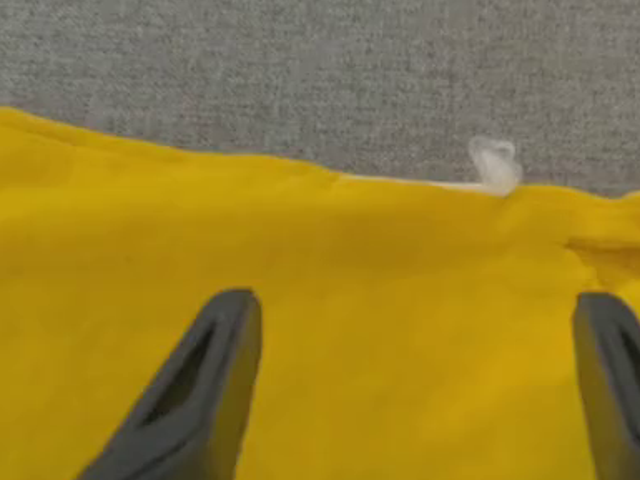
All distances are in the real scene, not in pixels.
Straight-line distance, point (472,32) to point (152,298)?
Looks like 3.3 in.

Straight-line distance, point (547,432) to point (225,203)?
Looks like 2.6 in.

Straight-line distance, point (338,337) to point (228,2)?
Looks like 3.1 in.

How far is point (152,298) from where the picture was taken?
5.5 in or so.

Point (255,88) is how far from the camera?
Approximately 6.4 in.

